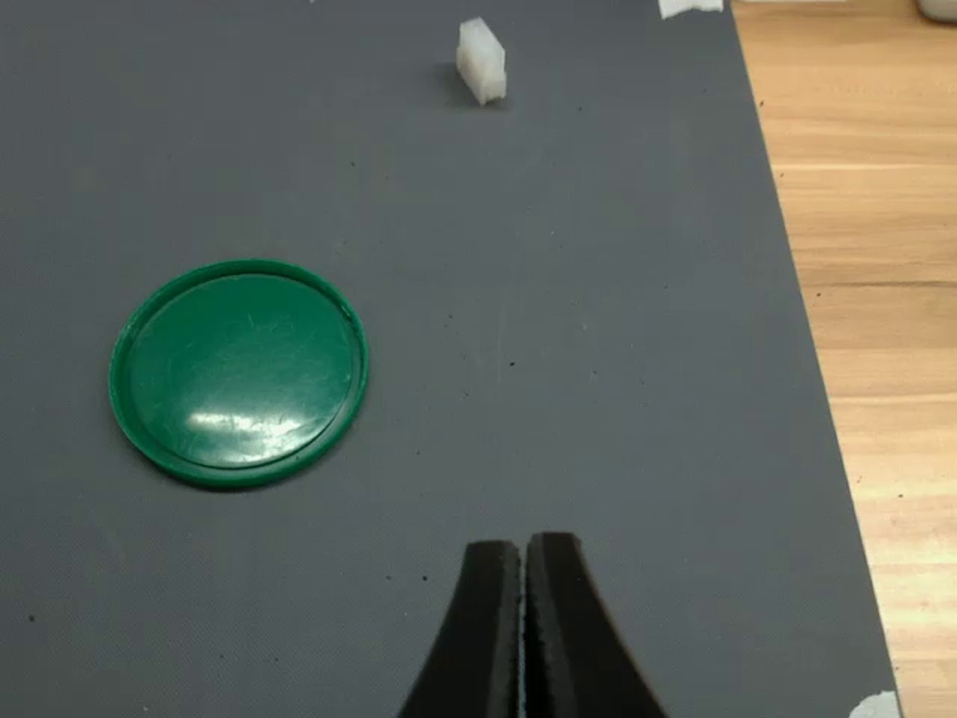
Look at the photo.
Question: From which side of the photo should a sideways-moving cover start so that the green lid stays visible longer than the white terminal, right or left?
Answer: right

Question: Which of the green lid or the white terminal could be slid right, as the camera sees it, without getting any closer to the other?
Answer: the white terminal

